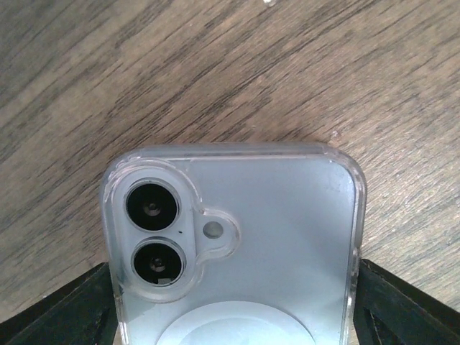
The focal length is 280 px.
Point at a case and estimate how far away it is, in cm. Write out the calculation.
Location: (274, 282)
Endpoints: (107, 244), (360, 244)
Span in the image = 360 - 107 = 253 px
Real span ≈ 7.3 cm
Distance = focal length · real span / span in the image = 280 · 7.3 / 253 = 8.1 cm
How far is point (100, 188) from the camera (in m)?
0.080
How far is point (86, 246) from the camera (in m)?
0.094
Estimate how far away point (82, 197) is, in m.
0.089
